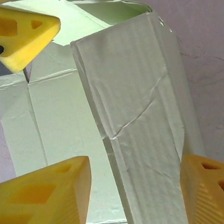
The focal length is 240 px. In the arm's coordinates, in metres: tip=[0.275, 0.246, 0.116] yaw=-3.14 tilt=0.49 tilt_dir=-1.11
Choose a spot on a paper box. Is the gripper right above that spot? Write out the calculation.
Paper box: at (135, 107)
Spot straight below the gripper: (141, 160)
Gap right in the image ~ -0.002 m
Gap up in the image ~ 0.022 m
Image right, in the arm's axes = (cos(yaw), sin(yaw)) = (cos(-3.14), sin(-3.14)) = (-1.000, -0.002)
Image up, in the arm's axes = (-sin(yaw), cos(yaw)) = (0.002, -1.000)
Move = gap right * image right + gap up * image up = -0.002 * (-1.000, -0.002) + 0.022 * (0.002, -1.000) = (0.002, -0.022) m
Goal = tip + move = (0.275, 0.246) + (0.002, -0.022) = (0.277, 0.224) m
Length of the move = sqrt(0.002**2 + (-0.022)**2) = 0.022 m
Lined up (within 0.02 m)? 0.022 >= 0.02, so no
